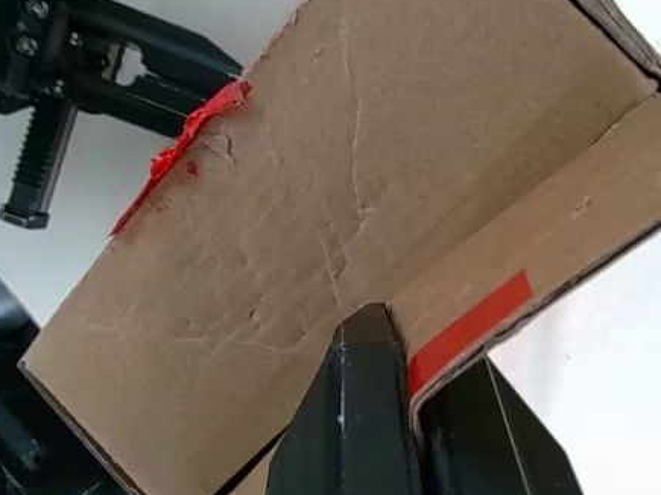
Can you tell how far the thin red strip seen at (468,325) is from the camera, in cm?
6.7 cm.
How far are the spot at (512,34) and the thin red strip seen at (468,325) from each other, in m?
0.053 m.
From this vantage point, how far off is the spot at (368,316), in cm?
9.3 cm.
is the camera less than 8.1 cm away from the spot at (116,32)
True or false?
False.
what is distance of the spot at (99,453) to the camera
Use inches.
5.1 in.
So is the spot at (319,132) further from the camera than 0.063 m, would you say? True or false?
True.
